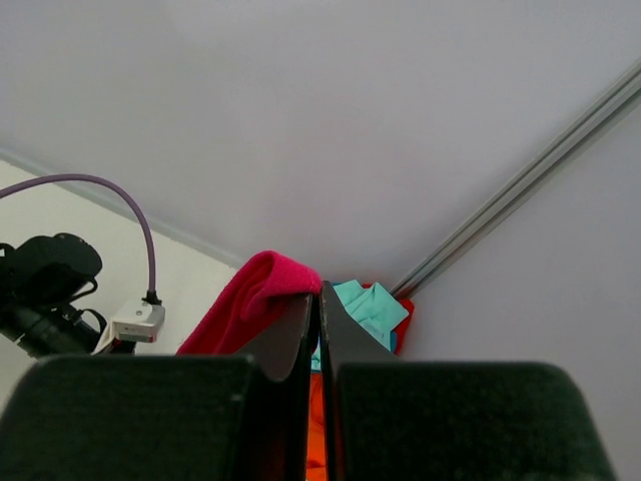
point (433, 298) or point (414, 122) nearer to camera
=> point (414, 122)
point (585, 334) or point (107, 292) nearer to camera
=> point (585, 334)
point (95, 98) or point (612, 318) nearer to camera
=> point (612, 318)
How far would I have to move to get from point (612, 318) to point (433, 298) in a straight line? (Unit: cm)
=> Roughly 35.4 cm.
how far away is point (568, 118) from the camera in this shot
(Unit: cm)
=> Roughly 56.8 cm.
